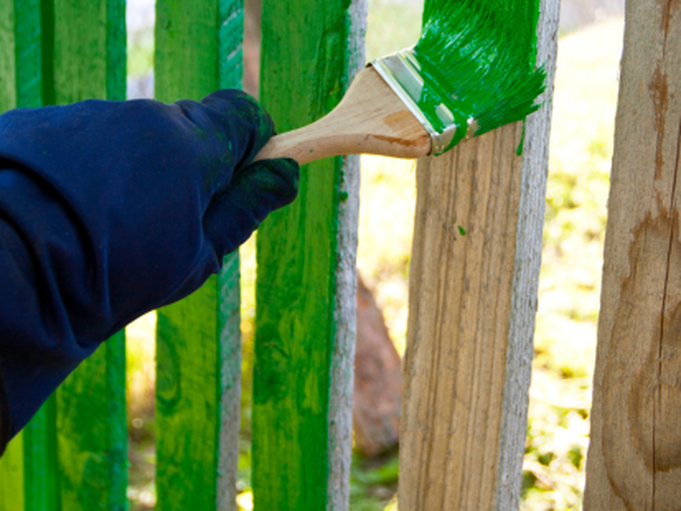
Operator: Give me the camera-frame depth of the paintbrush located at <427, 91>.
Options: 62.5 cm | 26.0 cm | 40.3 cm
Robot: 62.5 cm
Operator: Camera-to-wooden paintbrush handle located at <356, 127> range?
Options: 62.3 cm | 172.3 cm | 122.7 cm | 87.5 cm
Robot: 62.3 cm
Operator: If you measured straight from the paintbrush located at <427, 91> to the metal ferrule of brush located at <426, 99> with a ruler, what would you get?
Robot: 0.6 cm
